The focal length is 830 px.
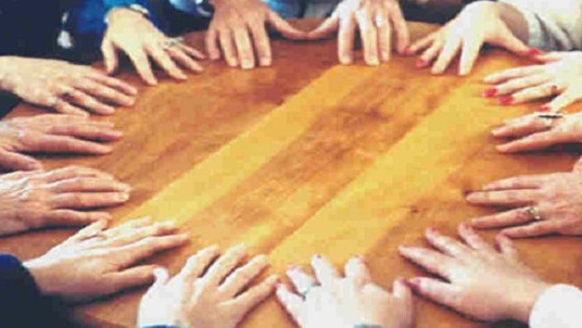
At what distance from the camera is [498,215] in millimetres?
1012

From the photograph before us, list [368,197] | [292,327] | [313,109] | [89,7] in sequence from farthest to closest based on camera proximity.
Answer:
[89,7], [313,109], [368,197], [292,327]

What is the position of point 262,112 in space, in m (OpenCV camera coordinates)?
(-0.04, -0.08, 1.29)

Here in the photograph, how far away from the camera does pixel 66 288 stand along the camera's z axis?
36.5 inches

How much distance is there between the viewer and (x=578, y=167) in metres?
1.11

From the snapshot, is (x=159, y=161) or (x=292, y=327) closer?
(x=292, y=327)

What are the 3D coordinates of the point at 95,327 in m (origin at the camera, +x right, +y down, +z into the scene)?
(-0.21, 0.18, 0.91)

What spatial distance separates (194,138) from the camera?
1.23 metres

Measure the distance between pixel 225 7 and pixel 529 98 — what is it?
62cm

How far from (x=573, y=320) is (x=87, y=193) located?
618 millimetres

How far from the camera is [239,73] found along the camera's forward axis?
4.66 ft

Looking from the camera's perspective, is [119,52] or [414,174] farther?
[119,52]

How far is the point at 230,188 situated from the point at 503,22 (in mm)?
646

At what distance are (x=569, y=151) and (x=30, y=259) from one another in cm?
73

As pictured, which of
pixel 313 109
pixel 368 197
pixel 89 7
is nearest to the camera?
pixel 368 197

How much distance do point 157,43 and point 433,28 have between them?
0.50 metres

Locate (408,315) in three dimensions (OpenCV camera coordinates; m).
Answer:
(0.12, 0.16, 0.87)

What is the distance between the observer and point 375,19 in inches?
58.6

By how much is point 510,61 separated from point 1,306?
91cm

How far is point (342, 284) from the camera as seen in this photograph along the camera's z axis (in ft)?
2.99

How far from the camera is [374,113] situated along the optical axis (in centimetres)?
127

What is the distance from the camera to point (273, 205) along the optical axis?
106 centimetres

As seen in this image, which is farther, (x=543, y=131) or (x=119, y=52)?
(x=119, y=52)
